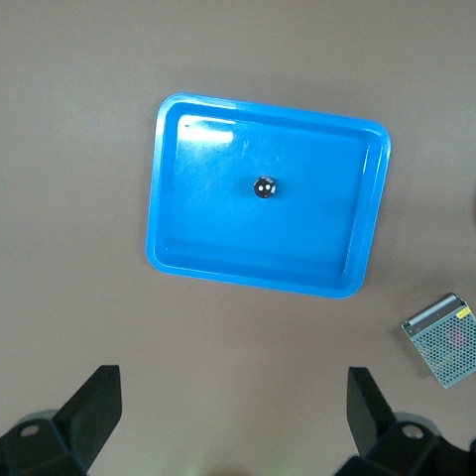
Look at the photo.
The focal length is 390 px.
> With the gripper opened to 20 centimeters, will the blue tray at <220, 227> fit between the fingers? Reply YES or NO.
NO
